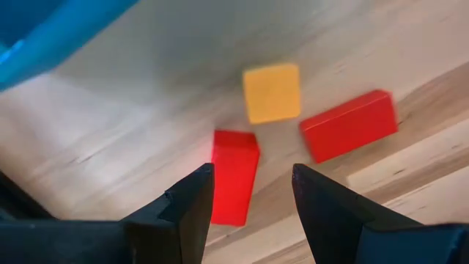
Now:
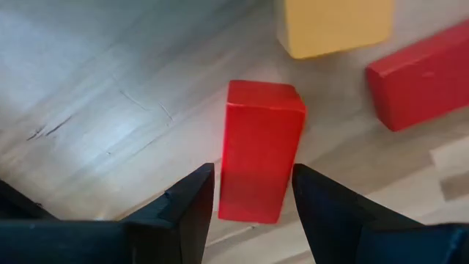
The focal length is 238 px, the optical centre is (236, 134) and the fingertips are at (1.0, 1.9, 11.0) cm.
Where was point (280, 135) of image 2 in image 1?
[245, 165]
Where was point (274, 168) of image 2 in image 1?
[241, 188]
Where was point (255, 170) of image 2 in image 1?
[231, 187]
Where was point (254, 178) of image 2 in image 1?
[231, 193]
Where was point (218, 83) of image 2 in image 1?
[205, 132]
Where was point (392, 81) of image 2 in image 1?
[314, 132]
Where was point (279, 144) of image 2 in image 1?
[245, 171]
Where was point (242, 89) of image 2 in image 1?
[222, 135]
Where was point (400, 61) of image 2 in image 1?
[316, 121]
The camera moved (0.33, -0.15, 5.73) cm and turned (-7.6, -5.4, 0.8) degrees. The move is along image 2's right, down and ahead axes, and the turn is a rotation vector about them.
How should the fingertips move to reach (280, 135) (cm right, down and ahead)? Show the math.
Match in image 1: (245, 165)
Lens distortion: small
Without the rotation = (245, 165) rotated by (7.6, 5.4, -0.8) degrees = (268, 133)
Shift in x = 268 - 280 = -12 px
Pixels from centre = 268 - 236 = 32 px
Depth = (focal length × move right - pixels from centre × move ahead) / shift = (238 × 0.33 - 32 × 5.73) / (-12) = (78.54 - 183.36) / (-12) = -104.82 / (-12) = 8.7 cm
Right of the camera = (x - centre x) × depth / focal length = (280 - 236) × 8.7 / 238 = 1.6 cm
Down from the camera = (y - centre y) × depth / focal length = (135 - 134) × 8.7 / 238 = 0.0 cm
From the fingertips = (right, down, depth) - fingertips = (1.6, 0.0, 8.7) - (1.0, 1.9, 11.0) = (0.6, -1.9, -2.3) cm
Is that point where the fingertips would close? no
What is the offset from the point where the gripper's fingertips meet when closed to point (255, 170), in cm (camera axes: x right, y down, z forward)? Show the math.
Match in image 1: (231, 187)
Lens distortion: small
Without the rotation = (231, 187) rotated by (7.6, 5.4, -0.8) degrees = (254, 155)
Shift in y = 155 - 170 = -15 px
Pixels from centre = 155 - 134 = 21 px
Depth = (focal length × move down - pixels from centre × move ahead) / shift = (238 × (-0.15) - 21 × 5.73) / (-15) = (-35.7 - 120.33) / (-15) = -156.03 / (-15) = 10.4 cm
Right of the camera = (x - centre x) × depth / focal length = (255 - 236) × 10.4 / 238 = 0.8 cm
Down from the camera = (y - centre y) × depth / focal length = (170 - 134) × 10.4 / 238 = 1.6 cm
From the fingertips = (right, down, depth) - fingertips = (0.8, 1.6, 10.4) - (1.0, 1.9, 11.0) = (-0.2, -0.3, -0.6) cm
Is that point where the fingertips would close? yes
